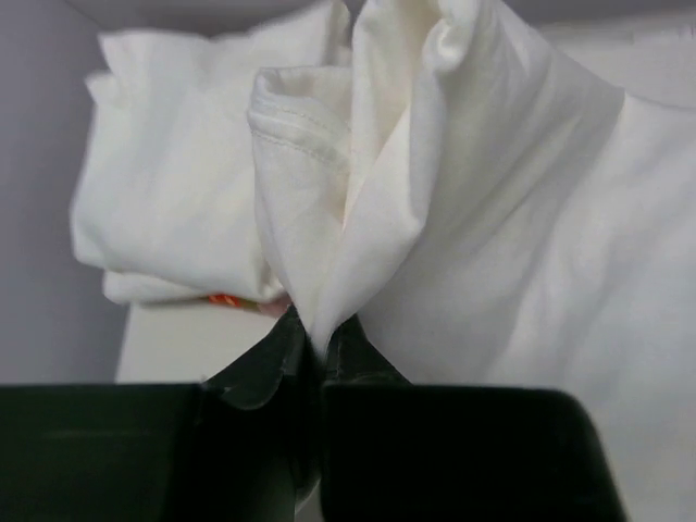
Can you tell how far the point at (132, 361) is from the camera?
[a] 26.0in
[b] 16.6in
b
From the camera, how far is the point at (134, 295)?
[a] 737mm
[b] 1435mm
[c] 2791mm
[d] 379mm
d
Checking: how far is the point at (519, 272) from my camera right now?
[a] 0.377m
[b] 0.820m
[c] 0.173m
c
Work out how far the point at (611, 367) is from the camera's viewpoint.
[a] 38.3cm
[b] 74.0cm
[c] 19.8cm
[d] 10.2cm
c
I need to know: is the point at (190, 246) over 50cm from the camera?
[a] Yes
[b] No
b
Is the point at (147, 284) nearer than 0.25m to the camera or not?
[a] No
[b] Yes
a
